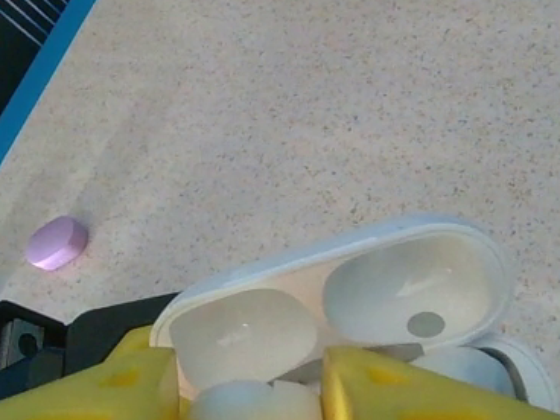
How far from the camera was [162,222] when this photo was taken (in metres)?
0.535

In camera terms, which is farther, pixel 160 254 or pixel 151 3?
pixel 151 3

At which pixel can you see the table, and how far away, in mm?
(391, 44), 507 mm

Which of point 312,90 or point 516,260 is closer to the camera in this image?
point 516,260

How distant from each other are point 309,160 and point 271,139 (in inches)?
1.84

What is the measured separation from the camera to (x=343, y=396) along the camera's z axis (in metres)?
0.080

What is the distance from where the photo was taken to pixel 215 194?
522 mm

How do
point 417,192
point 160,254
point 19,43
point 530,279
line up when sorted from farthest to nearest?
point 19,43, point 160,254, point 417,192, point 530,279

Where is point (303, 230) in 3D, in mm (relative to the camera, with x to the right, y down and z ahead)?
(18, 15, 467)

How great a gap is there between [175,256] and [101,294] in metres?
0.081

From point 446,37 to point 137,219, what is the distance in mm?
315

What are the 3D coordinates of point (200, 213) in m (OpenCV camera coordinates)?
(-0.070, 0.003, 0.521)

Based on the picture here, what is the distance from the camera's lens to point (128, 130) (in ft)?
2.012

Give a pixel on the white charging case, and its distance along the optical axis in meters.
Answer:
(361, 311), 0.098 meters

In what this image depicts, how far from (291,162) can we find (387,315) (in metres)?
0.407

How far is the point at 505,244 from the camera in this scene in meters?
0.397

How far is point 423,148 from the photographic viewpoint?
45.1 centimetres

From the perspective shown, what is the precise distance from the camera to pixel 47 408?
0.071 metres

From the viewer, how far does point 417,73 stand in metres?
0.483
